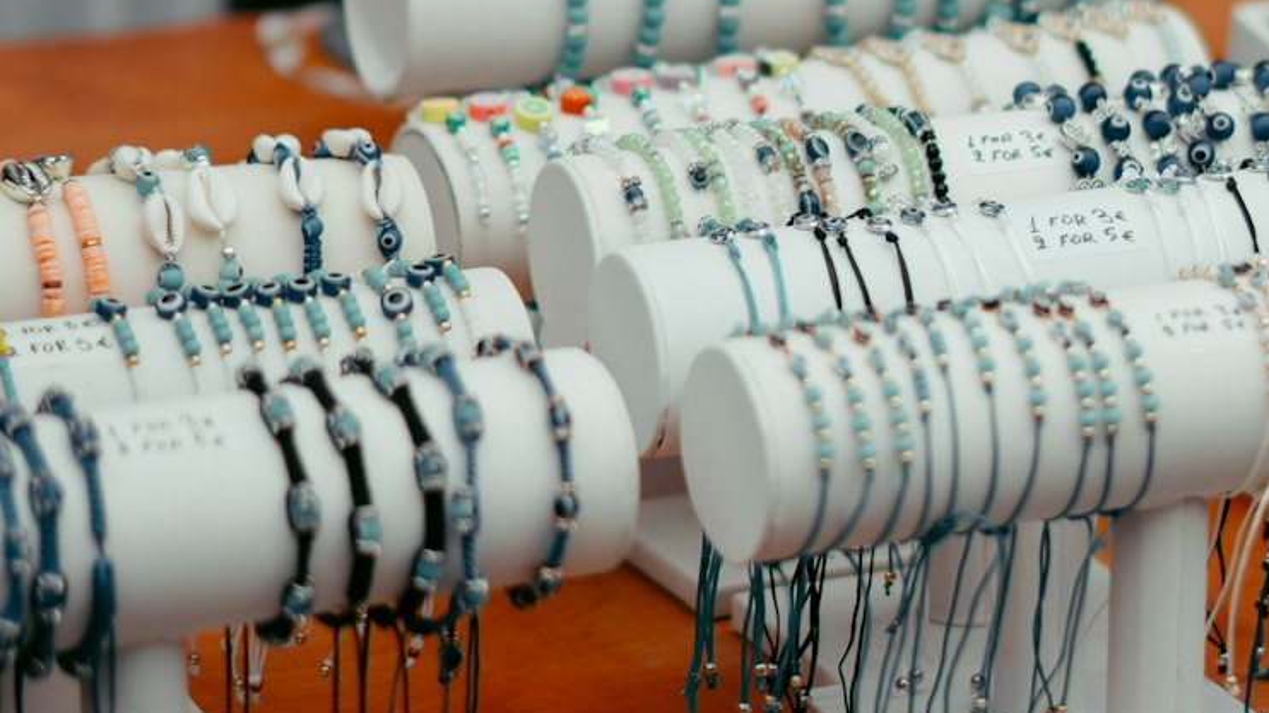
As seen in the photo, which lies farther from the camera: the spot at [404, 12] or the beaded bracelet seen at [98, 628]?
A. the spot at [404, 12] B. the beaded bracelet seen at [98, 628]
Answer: A
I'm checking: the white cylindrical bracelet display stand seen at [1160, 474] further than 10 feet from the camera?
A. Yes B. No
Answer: B
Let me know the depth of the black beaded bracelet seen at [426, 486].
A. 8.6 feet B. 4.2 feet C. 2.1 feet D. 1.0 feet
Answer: B
